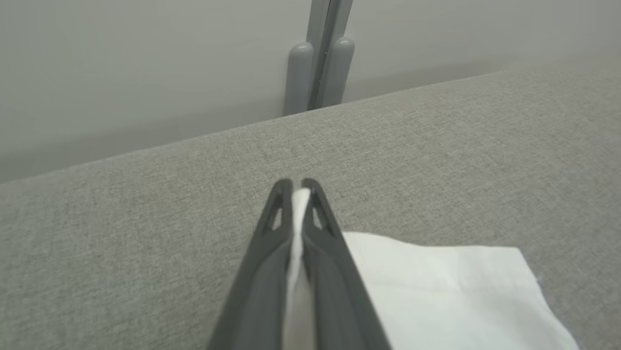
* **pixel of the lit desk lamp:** Can't see any lit desk lamp.
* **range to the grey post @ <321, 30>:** 427 millimetres.
